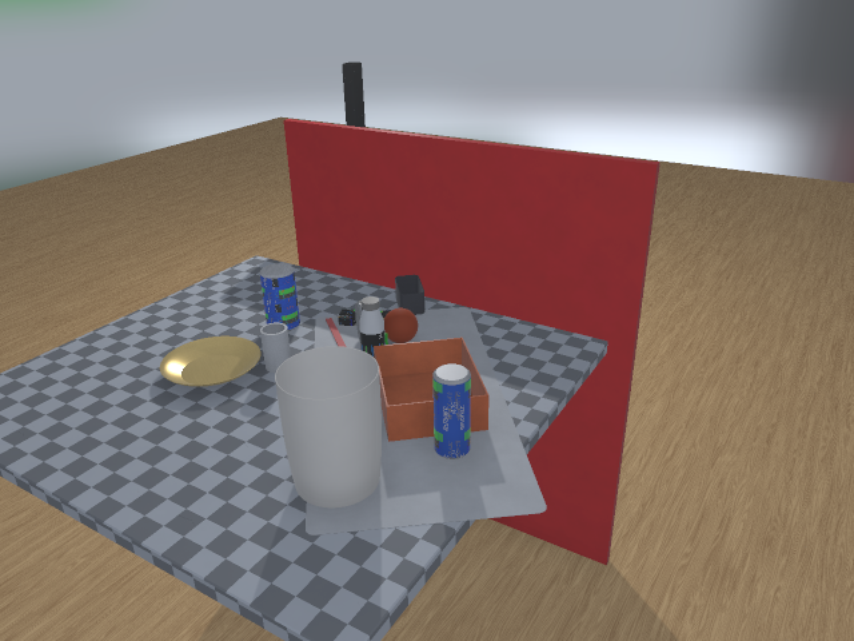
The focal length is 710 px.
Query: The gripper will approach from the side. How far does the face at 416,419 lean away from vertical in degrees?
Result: 0°.
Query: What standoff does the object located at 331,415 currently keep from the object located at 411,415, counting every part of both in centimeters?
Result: 4.4 cm.
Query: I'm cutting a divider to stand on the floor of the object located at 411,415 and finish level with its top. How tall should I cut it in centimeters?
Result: 6.1 cm.
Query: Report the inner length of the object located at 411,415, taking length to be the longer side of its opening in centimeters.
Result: 18.3 cm.
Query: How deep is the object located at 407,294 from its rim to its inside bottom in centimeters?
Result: 4.6 cm.
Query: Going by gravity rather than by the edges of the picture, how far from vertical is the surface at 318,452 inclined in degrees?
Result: 2°.
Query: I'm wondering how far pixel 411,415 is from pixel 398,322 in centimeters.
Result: 28.7 cm.
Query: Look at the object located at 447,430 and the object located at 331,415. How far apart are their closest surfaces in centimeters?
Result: 8.1 cm.
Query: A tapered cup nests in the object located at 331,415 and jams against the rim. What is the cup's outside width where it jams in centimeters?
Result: 13.1 cm.
